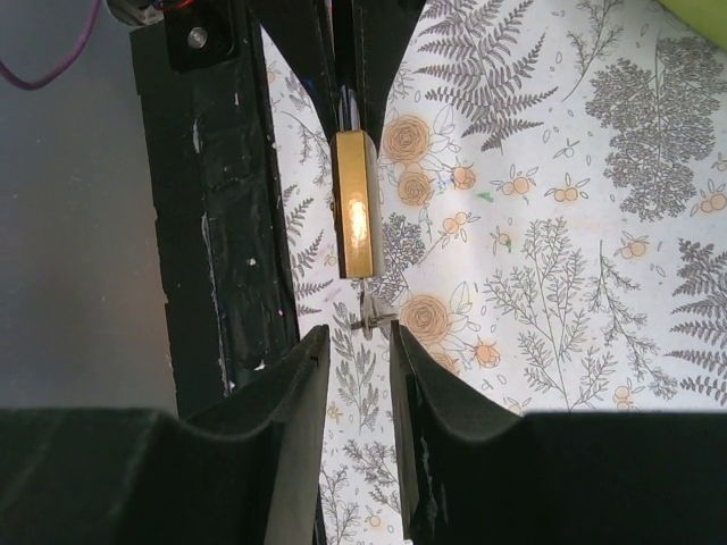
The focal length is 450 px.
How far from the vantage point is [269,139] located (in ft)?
1.300

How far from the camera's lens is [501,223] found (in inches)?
13.53

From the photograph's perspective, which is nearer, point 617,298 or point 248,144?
point 617,298

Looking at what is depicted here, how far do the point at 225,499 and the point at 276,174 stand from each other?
1.209 feet

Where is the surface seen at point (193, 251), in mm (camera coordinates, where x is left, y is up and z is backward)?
(157, 24, -412)

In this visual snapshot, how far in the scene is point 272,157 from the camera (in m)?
0.396

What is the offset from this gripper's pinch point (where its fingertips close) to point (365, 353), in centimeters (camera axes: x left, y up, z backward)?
(-0.2, -4.4, -22.1)

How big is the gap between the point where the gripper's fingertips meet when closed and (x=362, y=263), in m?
0.027

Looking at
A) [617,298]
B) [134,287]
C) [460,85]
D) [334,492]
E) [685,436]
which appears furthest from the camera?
[134,287]

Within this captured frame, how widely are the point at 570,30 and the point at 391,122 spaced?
0.490 feet

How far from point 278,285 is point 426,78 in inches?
8.35

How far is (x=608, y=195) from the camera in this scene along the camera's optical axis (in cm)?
32.5

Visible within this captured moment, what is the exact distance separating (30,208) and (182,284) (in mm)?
206

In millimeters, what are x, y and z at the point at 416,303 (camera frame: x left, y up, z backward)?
(-42, -21, -360)

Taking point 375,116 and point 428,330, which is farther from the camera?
point 428,330

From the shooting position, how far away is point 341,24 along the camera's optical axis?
0.139m

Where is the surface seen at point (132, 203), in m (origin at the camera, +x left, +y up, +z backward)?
(0.225, 0.072, -0.431)

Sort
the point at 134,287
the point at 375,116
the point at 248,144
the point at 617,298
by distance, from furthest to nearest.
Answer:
the point at 134,287, the point at 248,144, the point at 617,298, the point at 375,116

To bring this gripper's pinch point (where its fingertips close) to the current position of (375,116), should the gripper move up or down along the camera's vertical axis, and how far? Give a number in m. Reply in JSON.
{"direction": "up", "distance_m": 0.074}

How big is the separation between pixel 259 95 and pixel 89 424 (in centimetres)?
41.1

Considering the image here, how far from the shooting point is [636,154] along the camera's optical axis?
0.320m

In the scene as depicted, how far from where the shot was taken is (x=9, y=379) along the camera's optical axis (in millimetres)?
470

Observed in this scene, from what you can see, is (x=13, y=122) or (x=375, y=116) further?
(x=13, y=122)

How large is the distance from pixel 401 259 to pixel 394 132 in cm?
10.5

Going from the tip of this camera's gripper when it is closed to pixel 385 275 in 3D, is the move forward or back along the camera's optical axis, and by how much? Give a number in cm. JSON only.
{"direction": "forward", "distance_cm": 21.7}

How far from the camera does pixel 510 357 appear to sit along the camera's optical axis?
1.119 feet

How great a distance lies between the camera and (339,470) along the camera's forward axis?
1.230 ft
